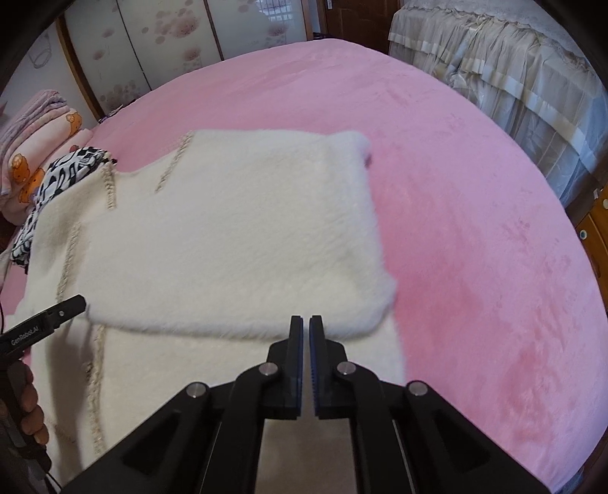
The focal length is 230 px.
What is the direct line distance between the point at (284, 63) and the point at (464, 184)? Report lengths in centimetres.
68.5 cm.
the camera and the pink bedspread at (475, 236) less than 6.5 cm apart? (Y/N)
N.
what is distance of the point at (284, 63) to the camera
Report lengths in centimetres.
53.3 cm.
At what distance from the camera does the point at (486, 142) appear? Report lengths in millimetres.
216 mm.
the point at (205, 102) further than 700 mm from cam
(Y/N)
N.
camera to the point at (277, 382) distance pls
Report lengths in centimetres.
7.5 cm.
